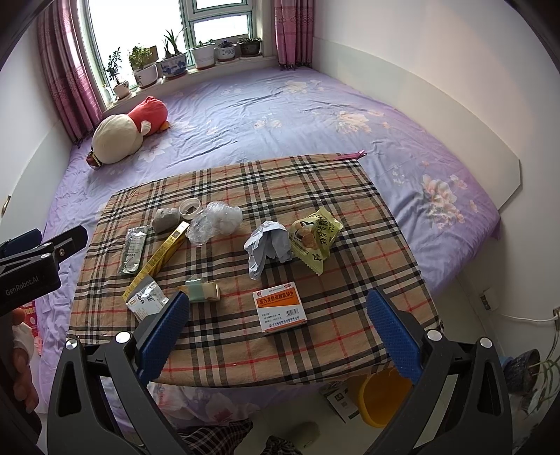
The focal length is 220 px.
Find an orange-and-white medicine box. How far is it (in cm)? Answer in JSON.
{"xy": [279, 305], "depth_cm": 22.7}
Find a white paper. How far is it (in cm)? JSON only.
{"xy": [269, 240], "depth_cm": 25.3}
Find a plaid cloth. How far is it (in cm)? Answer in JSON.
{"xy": [222, 348], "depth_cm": 21.2}
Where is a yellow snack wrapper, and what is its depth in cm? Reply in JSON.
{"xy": [314, 234], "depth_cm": 25.4}
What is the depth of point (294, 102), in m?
1.120
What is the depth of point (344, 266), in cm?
27.0
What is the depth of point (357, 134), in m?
0.898
